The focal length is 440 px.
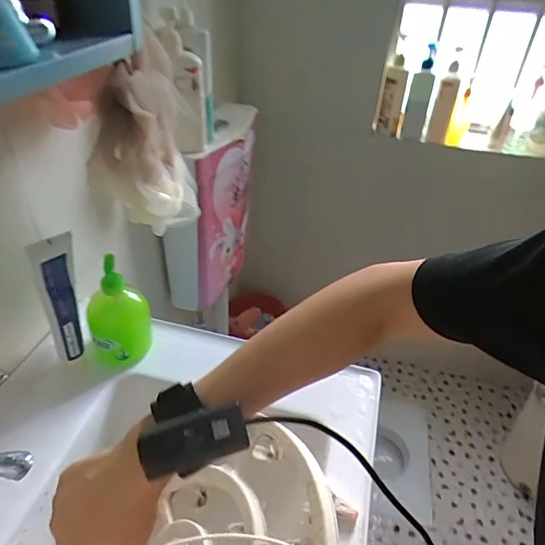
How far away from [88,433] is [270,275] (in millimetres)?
1039

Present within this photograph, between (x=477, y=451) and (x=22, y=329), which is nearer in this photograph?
(x=22, y=329)

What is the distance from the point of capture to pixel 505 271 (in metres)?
0.279

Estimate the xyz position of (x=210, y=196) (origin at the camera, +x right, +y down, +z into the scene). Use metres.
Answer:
(-0.123, -0.150, 0.874)

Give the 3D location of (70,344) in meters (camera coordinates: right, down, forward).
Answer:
(-0.263, 0.094, 0.577)

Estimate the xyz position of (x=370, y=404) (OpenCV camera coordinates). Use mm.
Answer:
(134, 179, 603)

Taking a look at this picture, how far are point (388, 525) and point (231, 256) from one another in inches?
34.38

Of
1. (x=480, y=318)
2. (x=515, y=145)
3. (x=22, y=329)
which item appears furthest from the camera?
(x=515, y=145)

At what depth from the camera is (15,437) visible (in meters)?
0.507

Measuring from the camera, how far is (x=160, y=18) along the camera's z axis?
69.7 cm

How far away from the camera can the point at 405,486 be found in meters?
1.331

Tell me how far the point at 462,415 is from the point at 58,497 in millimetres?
1481

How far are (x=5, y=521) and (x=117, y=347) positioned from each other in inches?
8.71

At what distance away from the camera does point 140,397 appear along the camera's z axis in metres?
0.593

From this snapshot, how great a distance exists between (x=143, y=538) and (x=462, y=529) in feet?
4.019

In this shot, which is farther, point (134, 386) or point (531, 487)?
point (531, 487)

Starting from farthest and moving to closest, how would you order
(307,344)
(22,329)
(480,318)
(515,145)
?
(515,145) → (22,329) → (307,344) → (480,318)

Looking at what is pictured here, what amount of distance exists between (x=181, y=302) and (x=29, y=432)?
503mm

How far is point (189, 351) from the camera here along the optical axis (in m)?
0.670

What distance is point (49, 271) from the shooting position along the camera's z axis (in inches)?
19.92

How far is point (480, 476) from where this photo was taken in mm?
1358

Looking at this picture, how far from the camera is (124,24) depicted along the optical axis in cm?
43.5
